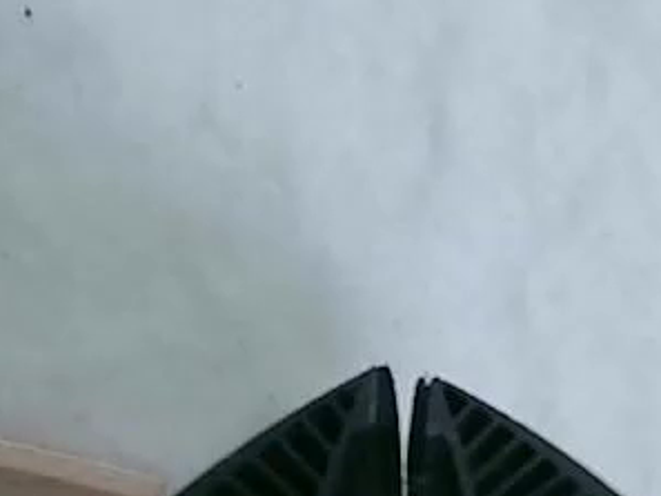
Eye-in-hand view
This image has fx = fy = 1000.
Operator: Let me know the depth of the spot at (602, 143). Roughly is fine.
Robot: Depth: 0.14 m.
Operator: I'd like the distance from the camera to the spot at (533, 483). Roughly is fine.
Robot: The camera is 0.10 m from the spot at (533, 483).
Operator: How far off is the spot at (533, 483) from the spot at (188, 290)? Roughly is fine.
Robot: Just about 0.06 m.
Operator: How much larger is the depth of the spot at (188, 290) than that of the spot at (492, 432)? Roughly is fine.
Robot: I'd say 0.03 m.
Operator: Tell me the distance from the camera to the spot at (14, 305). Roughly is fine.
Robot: Close to 0.14 m.
